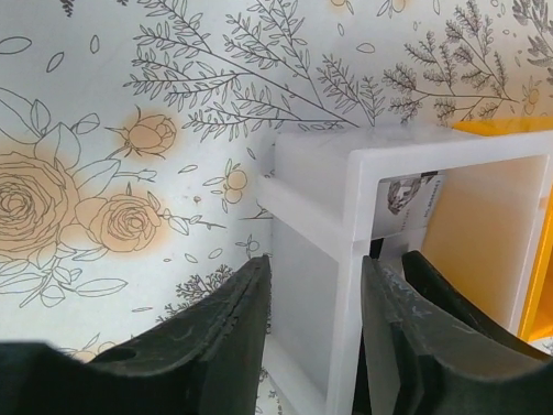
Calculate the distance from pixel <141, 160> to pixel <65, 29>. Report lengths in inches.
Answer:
2.2
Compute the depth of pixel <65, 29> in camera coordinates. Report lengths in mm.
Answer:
176
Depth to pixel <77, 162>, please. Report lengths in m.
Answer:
0.192
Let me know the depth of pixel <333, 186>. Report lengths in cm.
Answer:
17.9
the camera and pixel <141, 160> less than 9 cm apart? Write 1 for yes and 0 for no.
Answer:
0
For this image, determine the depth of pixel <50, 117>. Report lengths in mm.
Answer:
183
